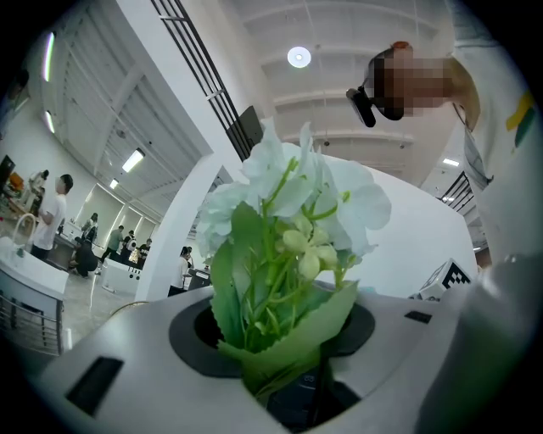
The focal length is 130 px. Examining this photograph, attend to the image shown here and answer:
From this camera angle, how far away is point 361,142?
13.944ft

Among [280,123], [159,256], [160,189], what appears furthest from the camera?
[280,123]

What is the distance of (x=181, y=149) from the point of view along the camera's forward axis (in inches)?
66.67

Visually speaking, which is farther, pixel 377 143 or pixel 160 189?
pixel 377 143

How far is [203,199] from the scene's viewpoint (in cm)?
134.0

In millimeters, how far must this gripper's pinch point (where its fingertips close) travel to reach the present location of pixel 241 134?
2966

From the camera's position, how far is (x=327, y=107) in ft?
11.503

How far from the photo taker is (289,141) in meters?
4.910

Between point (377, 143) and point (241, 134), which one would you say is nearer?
point (241, 134)

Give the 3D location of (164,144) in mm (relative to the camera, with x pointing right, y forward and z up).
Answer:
(-1775, 1583, 1236)

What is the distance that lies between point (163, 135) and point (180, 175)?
97.5 centimetres

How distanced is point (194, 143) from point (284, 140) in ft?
14.723

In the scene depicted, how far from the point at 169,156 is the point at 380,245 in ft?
11.626

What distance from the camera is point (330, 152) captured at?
16.318ft

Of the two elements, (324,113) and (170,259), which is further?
(324,113)

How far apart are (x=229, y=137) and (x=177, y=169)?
3.963 ft

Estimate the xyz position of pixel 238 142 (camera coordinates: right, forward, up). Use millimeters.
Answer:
(-649, 2315, 1528)

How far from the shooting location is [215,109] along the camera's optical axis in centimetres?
157.9

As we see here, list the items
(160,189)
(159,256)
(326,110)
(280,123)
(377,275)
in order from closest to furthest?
1. (159,256)
2. (377,275)
3. (160,189)
4. (326,110)
5. (280,123)

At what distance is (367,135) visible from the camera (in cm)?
382.4

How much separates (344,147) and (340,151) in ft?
0.798

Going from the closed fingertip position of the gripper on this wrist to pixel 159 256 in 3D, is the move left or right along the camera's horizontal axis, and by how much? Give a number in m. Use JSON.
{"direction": "left", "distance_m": 0.936}

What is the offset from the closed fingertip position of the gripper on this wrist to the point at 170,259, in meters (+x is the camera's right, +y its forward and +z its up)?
(-0.905, 0.829, -0.312)

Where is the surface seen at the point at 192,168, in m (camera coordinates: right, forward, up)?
(-1.460, 2.067, 0.937)

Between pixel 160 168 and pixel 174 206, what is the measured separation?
190.1 centimetres

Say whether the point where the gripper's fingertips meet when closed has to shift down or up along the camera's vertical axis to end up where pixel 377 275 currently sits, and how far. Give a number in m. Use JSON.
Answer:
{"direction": "down", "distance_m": 0.593}

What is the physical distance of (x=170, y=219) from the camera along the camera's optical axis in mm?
1029
